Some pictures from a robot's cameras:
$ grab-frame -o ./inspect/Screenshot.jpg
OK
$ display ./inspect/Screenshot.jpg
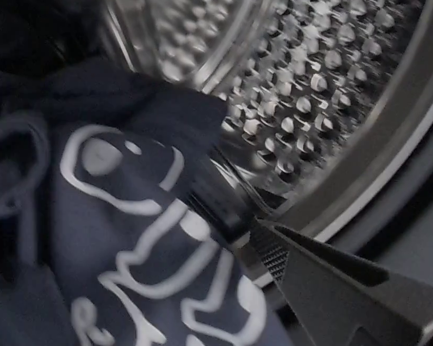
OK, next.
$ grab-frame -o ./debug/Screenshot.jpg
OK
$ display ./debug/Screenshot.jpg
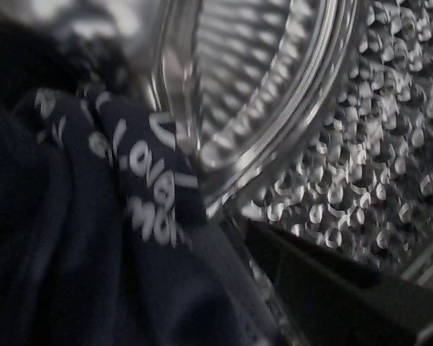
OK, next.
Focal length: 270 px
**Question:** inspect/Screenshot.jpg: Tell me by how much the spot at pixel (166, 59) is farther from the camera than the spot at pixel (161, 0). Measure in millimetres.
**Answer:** 57

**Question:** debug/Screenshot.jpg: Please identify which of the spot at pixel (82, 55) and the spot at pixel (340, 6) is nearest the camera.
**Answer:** spot at pixel (82, 55)

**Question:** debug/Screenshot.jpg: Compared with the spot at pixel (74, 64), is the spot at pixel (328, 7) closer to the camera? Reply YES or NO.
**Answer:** NO.

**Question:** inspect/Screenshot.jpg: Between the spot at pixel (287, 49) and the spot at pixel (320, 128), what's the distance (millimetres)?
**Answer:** 81

